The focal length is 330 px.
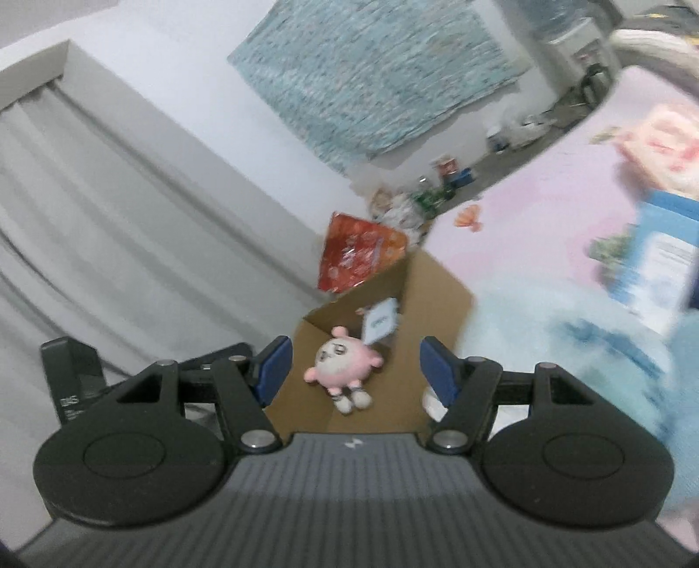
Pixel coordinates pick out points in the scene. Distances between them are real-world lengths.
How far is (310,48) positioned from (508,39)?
1061 millimetres

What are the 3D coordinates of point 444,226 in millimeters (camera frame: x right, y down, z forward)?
(187, -87, 659)

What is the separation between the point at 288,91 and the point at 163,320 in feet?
4.64

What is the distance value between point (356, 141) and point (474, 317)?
170.7 centimetres

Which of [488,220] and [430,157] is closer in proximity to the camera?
[488,220]

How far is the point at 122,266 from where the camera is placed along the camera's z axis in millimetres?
1220

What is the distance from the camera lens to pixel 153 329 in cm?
121.7

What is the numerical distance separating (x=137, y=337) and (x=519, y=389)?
147.1 cm

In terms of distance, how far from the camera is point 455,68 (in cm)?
140.1

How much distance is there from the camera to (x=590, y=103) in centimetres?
100.5

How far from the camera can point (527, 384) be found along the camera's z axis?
0.08 m

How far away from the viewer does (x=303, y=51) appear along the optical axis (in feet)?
4.96

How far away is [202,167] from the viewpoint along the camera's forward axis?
1.50m

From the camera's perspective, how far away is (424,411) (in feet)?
0.95

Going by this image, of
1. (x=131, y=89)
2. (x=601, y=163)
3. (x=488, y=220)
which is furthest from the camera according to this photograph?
(x=131, y=89)

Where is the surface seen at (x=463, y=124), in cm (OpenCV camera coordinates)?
(60.1, -79.2, 161.1)

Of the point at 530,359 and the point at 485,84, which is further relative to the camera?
the point at 485,84

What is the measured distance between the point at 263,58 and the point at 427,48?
36.91 inches

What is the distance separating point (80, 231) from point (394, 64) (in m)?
1.77

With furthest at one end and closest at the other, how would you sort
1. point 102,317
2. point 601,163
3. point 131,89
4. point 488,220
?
1. point 131,89
2. point 102,317
3. point 488,220
4. point 601,163

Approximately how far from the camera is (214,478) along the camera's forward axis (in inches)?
1.71

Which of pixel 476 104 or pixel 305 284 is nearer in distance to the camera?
pixel 476 104

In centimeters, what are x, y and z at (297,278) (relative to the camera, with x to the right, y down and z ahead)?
(-31.9, 5.7, 183.5)
